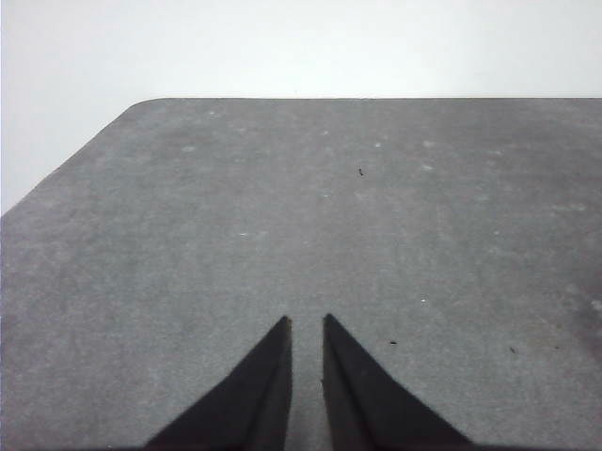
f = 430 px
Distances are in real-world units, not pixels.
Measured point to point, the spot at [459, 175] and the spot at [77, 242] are 0.382 m apart.
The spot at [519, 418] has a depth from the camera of 0.226 m.
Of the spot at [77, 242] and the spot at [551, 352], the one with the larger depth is the spot at [77, 242].
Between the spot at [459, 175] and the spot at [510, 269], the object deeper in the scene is the spot at [459, 175].
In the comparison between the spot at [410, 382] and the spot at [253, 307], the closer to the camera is the spot at [410, 382].
